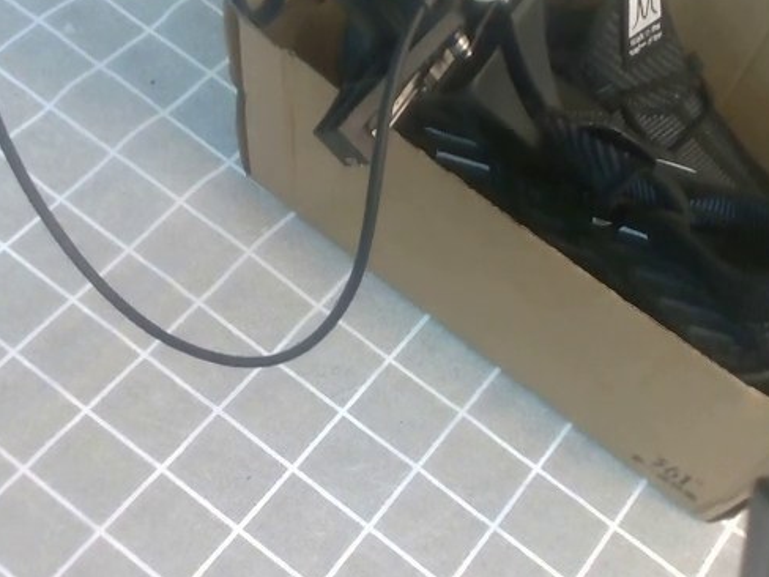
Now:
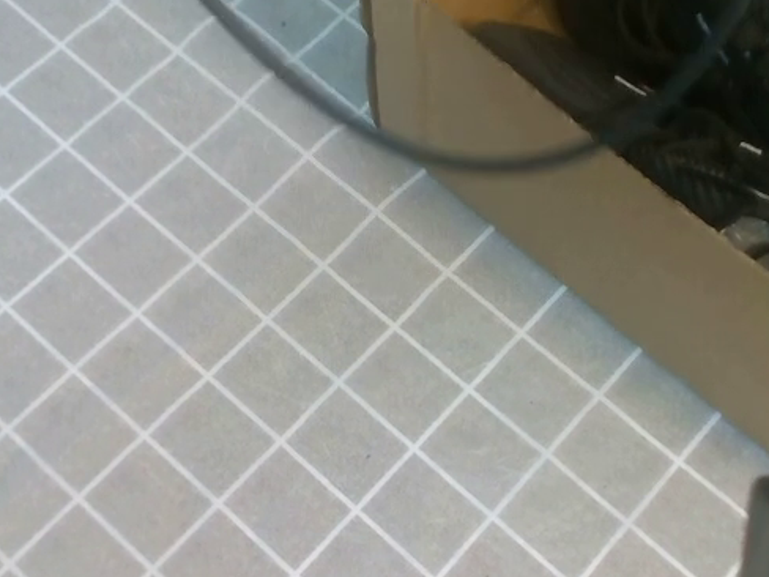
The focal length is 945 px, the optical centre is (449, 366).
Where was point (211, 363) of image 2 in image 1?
[90, 397]
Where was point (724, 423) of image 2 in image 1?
[574, 432]
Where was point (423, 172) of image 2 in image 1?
[292, 215]
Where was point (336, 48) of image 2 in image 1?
[205, 103]
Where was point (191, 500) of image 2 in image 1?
[73, 529]
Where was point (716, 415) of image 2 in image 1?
[567, 425]
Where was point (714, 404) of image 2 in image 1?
[566, 415]
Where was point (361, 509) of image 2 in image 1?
[243, 528]
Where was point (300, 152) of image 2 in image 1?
[172, 198]
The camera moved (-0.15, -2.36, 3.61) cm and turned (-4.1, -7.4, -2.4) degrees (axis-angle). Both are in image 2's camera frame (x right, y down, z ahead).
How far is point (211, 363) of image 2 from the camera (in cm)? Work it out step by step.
Same point in image 1: (90, 397)
Lens distortion: small
With the camera's turn undone = (90, 397) rotated by (4.1, 7.4, 2.4) degrees = (224, 317)
Shift in y = 317 - 363 = -46 px
Pixels from centre = 317 - 366 = -49 px
Depth = (focal length × move down - pixels from centre × move ahead) / shift = (945 × (-2.36) - (-49) × 3.61) / (-46) = (-2230.2 - (-176.89)) / (-46) = -2053.31 / (-46) = 44.6 cm
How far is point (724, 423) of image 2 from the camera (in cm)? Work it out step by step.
Same point in image 1: (574, 432)
Lens distortion: small
With the camera's turn undone = (574, 432) rotated by (4.1, 7.4, 2.4) degrees = (699, 373)
Shift in y = 373 - 423 = -50 px
Pixels from centre = 373 - 366 = 7 px
Depth = (focal length × move down - pixels from centre × move ahead) / shift = (945 × (-2.36) - 7 × 3.61) / (-50) = (-2230.2 - 25.27) / (-50) = -2255.47 / (-50) = 45.1 cm
